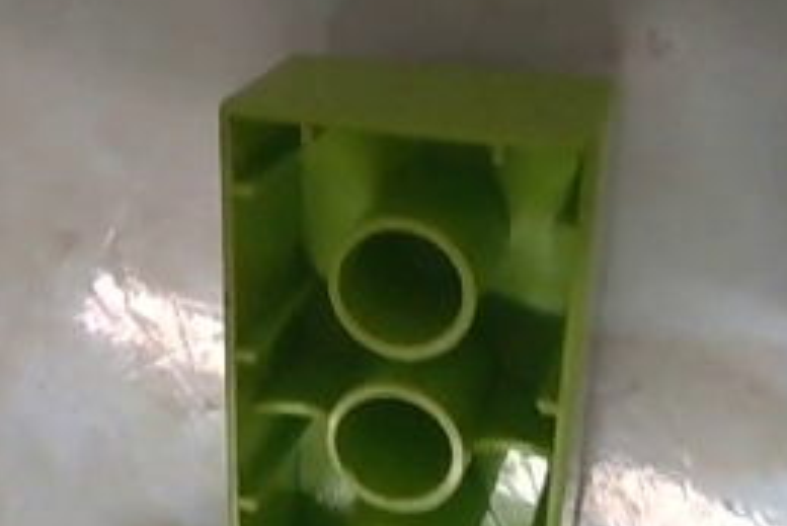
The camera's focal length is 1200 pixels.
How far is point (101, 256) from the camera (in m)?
0.138
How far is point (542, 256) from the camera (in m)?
0.112
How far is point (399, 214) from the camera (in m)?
0.101
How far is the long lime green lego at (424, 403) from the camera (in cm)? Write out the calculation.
True size ≈ 3.2 cm
Endpoints: (230, 385), (581, 419)
Size in the image = √((581 − 230)² + (419 − 385)²) = 353 px
Distance = focal length × true size / size in the image = 1200 × 3.2 / 353 = 10.9 cm
